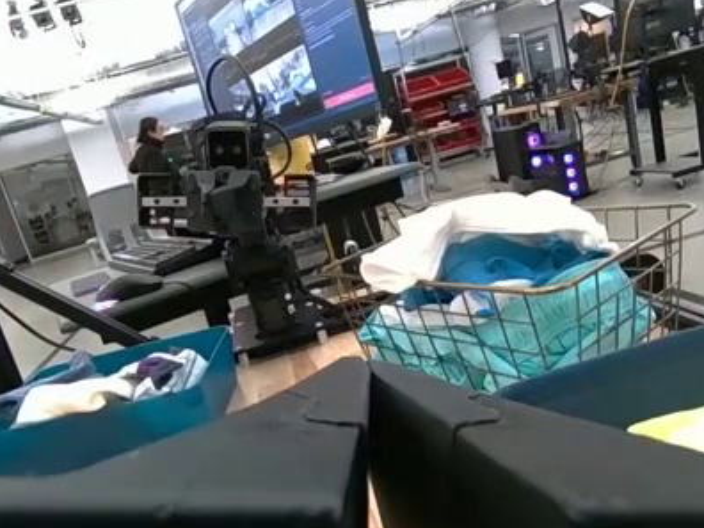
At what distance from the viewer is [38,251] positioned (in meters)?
5.110

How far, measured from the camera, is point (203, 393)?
1.816 ft

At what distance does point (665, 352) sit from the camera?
0.275 m

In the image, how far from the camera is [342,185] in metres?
1.309

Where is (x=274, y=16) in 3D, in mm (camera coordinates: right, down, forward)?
(-160, -505, 1185)

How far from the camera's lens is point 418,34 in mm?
5474

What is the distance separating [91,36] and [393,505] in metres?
5.676

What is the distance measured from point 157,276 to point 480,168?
502.4cm

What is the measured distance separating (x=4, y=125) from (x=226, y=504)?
5824 mm

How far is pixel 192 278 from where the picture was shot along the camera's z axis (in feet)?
3.468

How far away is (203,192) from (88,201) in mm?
5148

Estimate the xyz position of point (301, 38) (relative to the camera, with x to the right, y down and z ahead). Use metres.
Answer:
(-0.102, -0.445, 1.146)

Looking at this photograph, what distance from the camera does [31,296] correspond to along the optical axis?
705 mm

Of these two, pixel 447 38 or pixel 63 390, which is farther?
pixel 447 38

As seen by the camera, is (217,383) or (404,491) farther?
(217,383)

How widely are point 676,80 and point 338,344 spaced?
5.253m

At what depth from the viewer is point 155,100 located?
5215mm

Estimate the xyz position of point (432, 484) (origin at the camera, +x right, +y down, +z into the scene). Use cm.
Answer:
(0.9, 2.5, 6.5)

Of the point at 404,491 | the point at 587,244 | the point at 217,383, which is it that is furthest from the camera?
the point at 217,383

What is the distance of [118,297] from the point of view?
999 mm

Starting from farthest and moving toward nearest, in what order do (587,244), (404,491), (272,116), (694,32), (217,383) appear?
(694,32) → (272,116) → (217,383) → (587,244) → (404,491)

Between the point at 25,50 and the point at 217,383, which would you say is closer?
the point at 217,383
